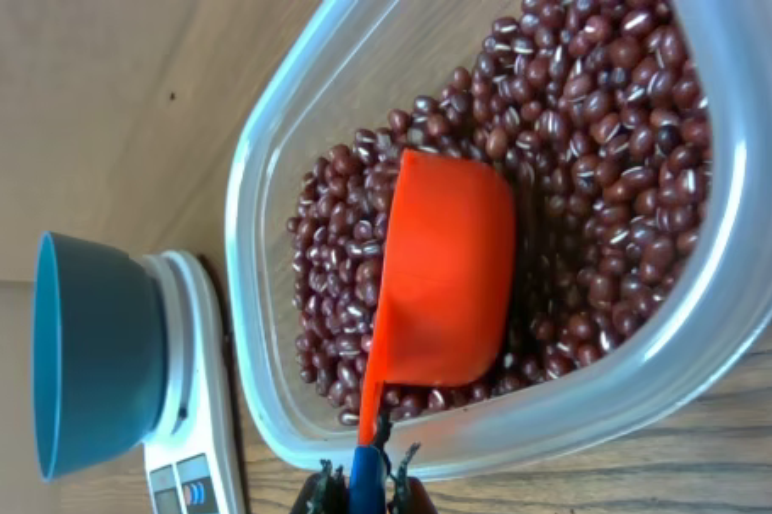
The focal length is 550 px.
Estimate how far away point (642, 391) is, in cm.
8.0
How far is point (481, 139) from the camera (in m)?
0.155
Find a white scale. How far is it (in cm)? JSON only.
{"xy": [192, 465], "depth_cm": 37.4}
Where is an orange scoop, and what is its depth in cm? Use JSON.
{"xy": [448, 253], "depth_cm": 12.6}
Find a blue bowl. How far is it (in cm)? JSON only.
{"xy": [99, 319], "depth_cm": 32.5}
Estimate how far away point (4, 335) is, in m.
1.052
